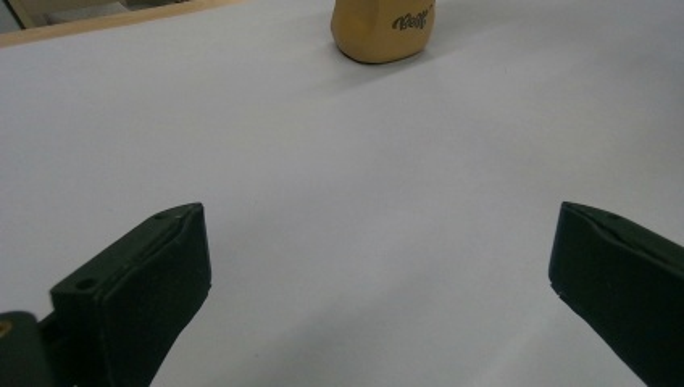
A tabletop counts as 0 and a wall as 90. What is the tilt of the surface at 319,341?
0 degrees
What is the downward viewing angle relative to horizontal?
47 degrees
